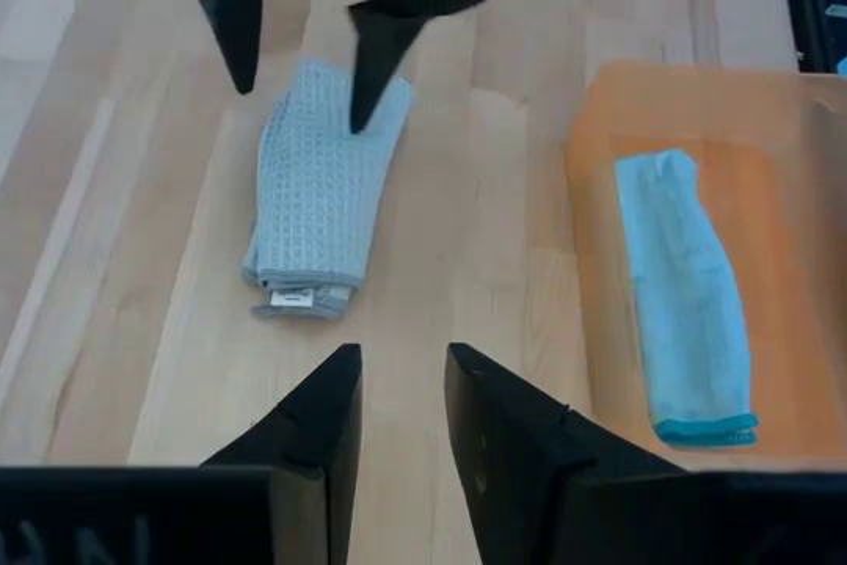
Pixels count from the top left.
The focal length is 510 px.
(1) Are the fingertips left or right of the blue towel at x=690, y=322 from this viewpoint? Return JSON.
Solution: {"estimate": "left"}
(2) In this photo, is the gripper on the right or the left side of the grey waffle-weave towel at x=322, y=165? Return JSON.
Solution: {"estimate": "right"}
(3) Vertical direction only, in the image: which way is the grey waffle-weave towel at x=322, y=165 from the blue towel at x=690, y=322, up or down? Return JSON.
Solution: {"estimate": "up"}
